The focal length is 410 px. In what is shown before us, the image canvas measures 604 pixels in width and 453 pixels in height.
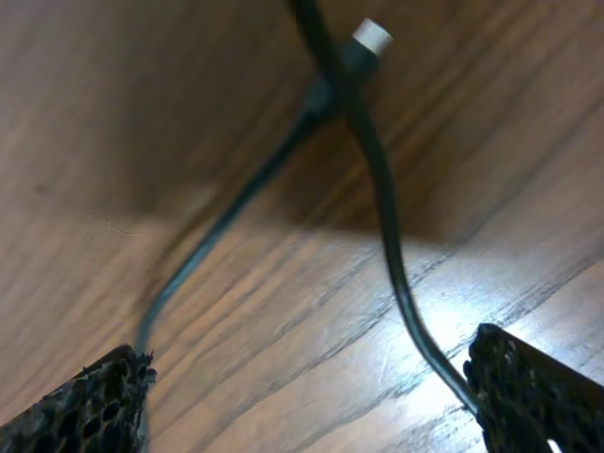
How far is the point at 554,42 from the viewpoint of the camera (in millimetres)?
117

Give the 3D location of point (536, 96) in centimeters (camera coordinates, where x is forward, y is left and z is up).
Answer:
(12.0, -6.9, 3.8)

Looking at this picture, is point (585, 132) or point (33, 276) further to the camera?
point (33, 276)

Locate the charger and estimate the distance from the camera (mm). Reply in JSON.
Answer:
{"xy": [385, 213], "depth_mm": 135}

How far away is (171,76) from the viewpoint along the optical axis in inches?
5.43

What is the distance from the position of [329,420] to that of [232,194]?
93mm

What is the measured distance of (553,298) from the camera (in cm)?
13.1

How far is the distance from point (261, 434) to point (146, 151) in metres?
0.118

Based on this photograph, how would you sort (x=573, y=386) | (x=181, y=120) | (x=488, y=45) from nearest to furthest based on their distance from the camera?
(x=573, y=386) < (x=488, y=45) < (x=181, y=120)

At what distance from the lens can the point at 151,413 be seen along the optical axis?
16.9cm

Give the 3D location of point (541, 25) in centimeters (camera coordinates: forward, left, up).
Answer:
(11.7, -6.8, 5.7)

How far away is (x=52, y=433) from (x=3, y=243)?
0.130 metres

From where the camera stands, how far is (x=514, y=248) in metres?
0.130

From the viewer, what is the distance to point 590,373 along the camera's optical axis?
13.4cm

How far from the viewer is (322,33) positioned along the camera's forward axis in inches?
4.99

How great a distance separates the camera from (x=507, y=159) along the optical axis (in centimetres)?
12.5

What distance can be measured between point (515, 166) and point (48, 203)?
0.168 metres

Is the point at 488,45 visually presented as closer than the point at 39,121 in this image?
Yes
